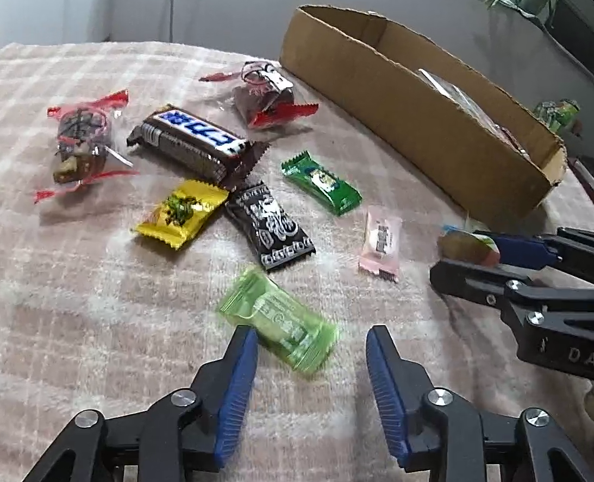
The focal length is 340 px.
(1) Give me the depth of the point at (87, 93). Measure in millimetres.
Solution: Around 194 millimetres.
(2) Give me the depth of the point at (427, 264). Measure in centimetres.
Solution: Around 17.6 centimetres.
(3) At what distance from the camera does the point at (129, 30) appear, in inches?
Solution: Around 21.4 inches.
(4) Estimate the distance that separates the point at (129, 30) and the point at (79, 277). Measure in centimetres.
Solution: Around 68.5 centimetres.
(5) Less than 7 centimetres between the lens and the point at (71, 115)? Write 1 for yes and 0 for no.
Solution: 0
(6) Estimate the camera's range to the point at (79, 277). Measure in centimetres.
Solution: Around 11.7 centimetres.
